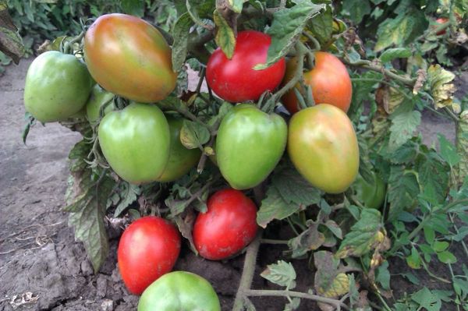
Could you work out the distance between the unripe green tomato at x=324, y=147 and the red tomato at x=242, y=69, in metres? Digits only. 0.090
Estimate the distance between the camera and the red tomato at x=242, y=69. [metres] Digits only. 0.541
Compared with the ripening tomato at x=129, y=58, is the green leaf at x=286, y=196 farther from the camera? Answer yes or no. yes
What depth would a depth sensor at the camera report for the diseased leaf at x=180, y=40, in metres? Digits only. 0.517
